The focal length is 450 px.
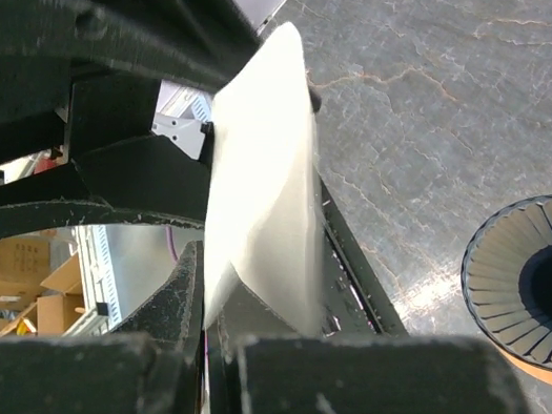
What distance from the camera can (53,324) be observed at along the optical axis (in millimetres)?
1342

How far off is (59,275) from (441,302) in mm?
1207

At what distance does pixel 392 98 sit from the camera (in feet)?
1.91

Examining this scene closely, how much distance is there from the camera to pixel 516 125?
1.601 ft

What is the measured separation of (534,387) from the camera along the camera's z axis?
433mm

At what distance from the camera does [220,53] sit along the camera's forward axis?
15.1cm

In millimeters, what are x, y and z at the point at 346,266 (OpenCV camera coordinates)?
(86, 75, 593)

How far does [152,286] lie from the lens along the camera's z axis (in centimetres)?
81.4

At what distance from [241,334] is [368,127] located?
1.804 feet

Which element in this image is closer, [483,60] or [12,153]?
[12,153]

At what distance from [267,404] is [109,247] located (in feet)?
3.22

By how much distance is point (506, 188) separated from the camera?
48.2 cm

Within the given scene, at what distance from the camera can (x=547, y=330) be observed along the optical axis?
0.986ft

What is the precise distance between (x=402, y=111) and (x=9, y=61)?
0.49 metres

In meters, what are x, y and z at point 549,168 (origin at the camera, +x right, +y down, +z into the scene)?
(0.253, -0.036, 0.462)

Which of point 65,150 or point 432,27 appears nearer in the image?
point 65,150

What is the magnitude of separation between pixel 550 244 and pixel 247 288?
274 millimetres

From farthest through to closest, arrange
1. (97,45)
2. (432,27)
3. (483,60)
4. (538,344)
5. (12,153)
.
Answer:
(432,27) > (483,60) > (538,344) > (12,153) > (97,45)

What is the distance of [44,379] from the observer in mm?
31

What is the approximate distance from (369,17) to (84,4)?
57.3cm

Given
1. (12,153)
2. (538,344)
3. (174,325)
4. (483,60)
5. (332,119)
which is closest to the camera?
(174,325)

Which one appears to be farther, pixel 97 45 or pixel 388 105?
pixel 388 105

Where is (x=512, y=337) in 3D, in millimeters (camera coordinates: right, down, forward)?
(135, 76, 285)
